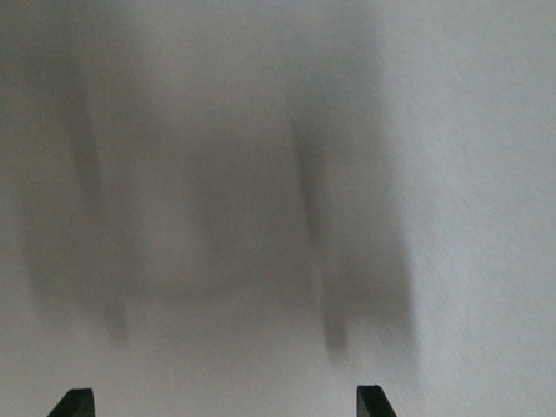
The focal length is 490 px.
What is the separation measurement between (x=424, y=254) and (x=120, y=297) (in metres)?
0.116

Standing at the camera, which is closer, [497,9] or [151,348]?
[497,9]

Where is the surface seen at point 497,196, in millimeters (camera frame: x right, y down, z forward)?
(77, -4, 172)

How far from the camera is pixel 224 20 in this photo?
0.571 feet

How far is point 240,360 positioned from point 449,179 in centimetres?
10.2

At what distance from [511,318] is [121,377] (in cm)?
15.0

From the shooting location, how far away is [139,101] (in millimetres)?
179

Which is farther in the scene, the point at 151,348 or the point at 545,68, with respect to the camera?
the point at 151,348

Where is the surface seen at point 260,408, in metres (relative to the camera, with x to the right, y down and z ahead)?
(-0.007, 0.078, 0.186)

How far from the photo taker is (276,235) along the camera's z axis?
0.589 feet

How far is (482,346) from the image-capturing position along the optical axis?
17.7cm

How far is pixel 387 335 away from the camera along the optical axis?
180mm

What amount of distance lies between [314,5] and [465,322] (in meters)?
0.126

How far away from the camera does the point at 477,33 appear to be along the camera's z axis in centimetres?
16.8

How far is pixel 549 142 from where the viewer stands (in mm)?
169

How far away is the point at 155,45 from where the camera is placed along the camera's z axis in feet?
0.579

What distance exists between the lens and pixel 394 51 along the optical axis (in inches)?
6.71

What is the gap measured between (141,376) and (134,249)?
52 millimetres

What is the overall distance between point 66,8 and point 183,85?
0.173 feet

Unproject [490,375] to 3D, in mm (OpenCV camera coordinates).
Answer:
(78, 61, 178)
